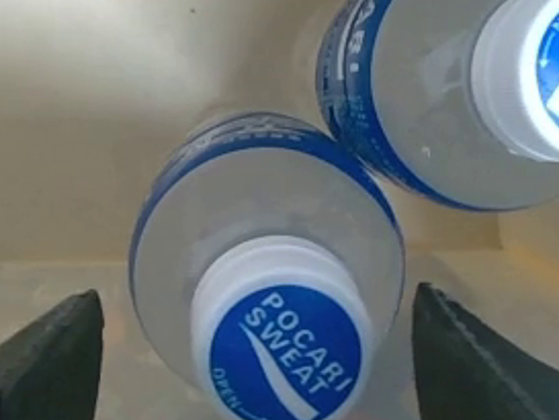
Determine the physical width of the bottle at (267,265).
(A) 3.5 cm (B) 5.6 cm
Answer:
(B)
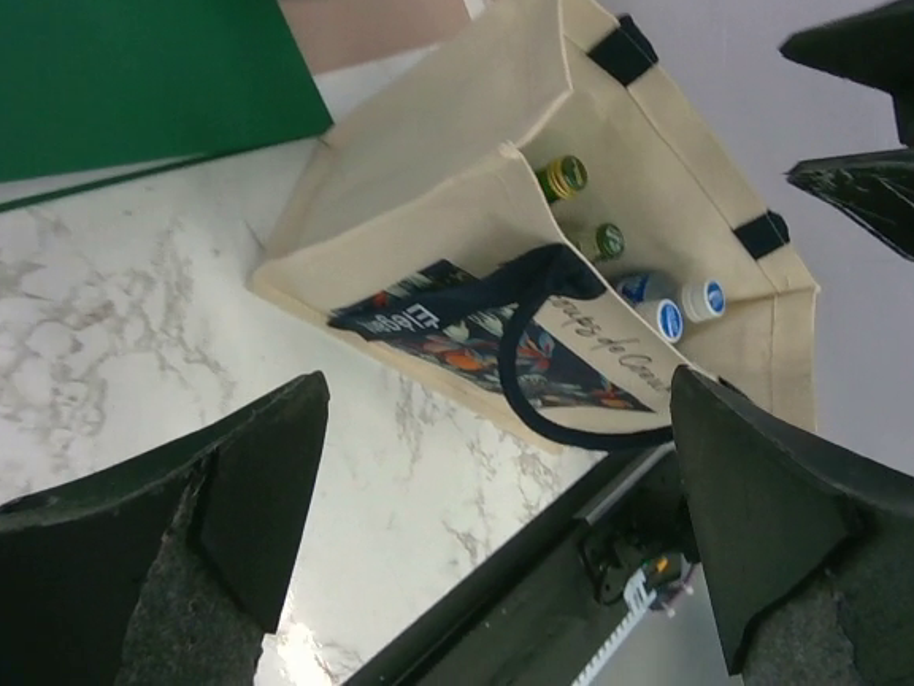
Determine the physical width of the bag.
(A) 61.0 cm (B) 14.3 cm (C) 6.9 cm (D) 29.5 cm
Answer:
(D)
